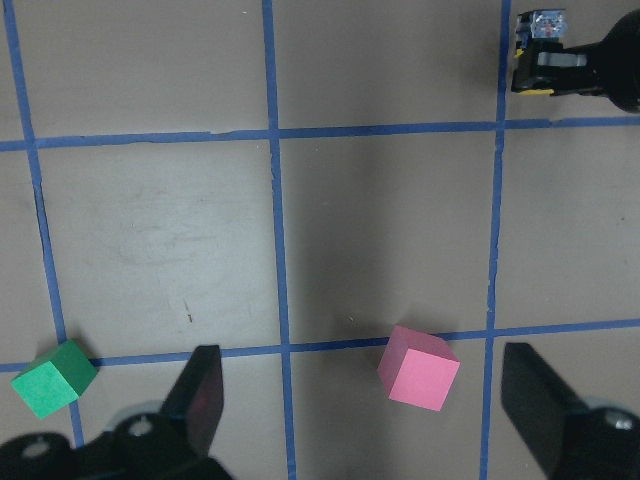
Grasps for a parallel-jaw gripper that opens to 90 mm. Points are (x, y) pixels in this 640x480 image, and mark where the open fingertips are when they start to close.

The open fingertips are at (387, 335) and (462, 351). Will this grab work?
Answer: Yes

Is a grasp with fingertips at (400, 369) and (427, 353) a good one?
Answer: No

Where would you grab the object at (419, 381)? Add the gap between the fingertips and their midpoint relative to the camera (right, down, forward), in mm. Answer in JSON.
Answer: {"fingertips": [[377, 380], [450, 342]], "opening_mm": 90, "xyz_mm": [94, 134, 511]}

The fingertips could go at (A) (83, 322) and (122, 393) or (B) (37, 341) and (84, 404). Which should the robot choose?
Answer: B

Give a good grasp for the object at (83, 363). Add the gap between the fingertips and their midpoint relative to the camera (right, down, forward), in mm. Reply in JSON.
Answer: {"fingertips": [[38, 341], [78, 407]], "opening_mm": 83, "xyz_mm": [-284, 144, 491]}

